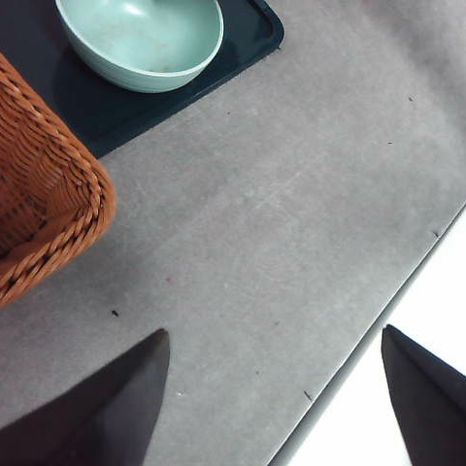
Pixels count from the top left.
Teleop check — nudging the hand 7.9 cm forward, would it still be short of the wicker basket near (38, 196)? Answer yes or no. Yes
Test item: indicate whether the black tray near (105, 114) is located left or right of the gripper. left
What planar nudge makes the fingers point straight at the teal bowl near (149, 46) in centimetres? Digits only. Positive means left and up. 11.0, 8.9
gripper has to go right for the wicker basket? Answer yes or no. No
How much more forward travel do the fingers need to be level with the black tray in centimetres? Digits only. 25.2
How far forward of the tool tip is the teal bowl, along the tool axis in centimetres? Digits only. 30.8
